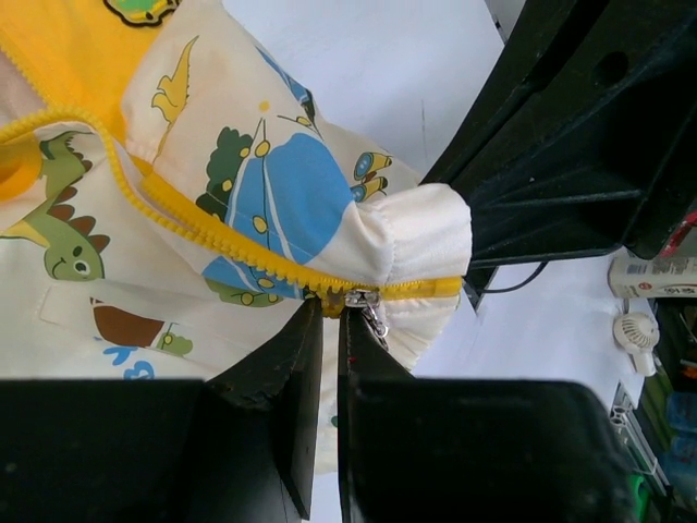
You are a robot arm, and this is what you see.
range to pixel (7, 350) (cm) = 19.7
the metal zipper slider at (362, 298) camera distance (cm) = 13.0
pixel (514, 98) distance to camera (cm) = 11.7
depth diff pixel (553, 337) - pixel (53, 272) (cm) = 40.0
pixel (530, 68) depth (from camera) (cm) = 11.4
